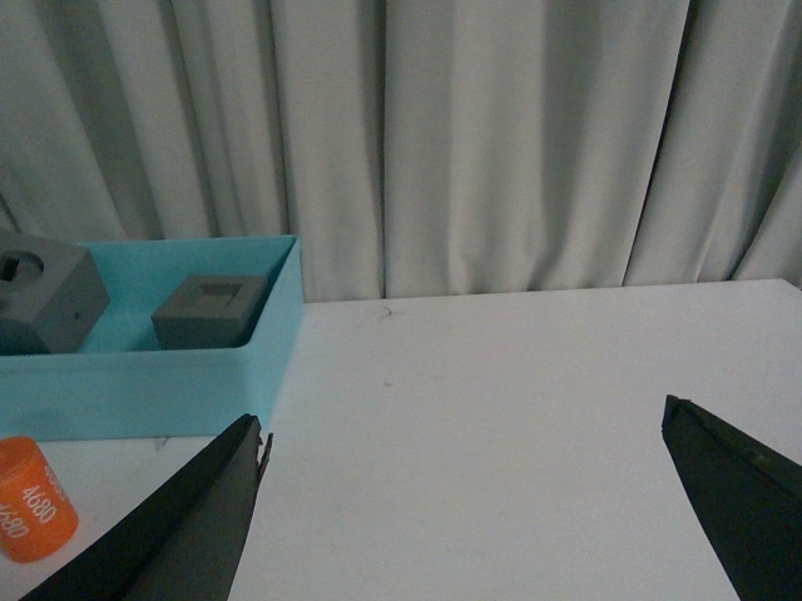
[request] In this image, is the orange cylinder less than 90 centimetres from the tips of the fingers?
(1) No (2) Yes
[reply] 2
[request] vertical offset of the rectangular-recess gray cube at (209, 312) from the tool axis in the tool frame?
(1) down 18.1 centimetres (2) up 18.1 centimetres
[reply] 1
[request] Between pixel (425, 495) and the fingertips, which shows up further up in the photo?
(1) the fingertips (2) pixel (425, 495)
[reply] 1
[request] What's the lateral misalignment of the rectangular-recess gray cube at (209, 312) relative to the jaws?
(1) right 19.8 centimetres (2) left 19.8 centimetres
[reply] 2
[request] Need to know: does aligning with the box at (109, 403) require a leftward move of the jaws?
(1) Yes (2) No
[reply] 1
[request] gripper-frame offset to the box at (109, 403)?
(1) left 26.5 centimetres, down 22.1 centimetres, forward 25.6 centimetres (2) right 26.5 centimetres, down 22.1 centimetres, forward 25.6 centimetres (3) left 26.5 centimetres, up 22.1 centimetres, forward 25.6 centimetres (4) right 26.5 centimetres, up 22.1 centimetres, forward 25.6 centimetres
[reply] 1
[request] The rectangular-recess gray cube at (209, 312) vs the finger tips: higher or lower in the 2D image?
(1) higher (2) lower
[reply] 1
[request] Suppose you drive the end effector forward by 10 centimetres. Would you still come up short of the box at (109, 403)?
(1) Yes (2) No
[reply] 1
